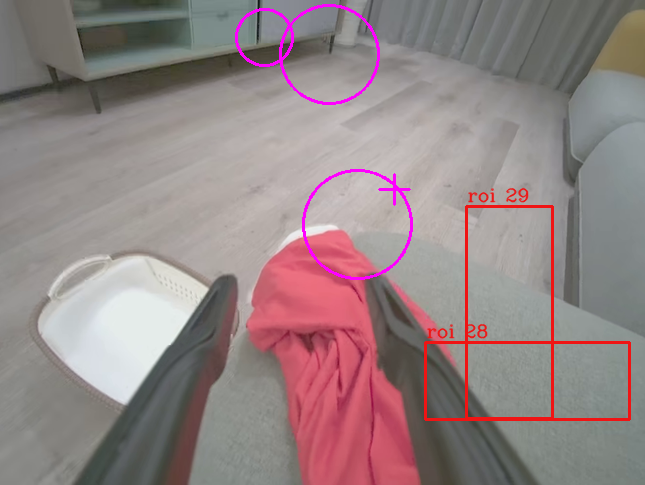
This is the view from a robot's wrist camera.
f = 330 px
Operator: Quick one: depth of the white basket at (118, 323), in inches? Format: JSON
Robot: {"answer_in": 22.0}
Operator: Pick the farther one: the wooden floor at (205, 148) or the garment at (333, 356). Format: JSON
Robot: {"answer": "wooden floor"}
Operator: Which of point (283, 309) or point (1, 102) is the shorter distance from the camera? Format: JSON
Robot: {"answer": "point (283, 309)"}
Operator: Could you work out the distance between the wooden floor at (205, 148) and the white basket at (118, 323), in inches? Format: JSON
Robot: {"answer_in": 33.5}
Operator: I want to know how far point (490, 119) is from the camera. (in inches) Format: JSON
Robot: {"answer_in": 79.5}
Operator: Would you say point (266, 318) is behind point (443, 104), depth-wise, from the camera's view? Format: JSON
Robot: {"answer": false}
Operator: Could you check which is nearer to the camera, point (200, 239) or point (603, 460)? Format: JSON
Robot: {"answer": "point (603, 460)"}
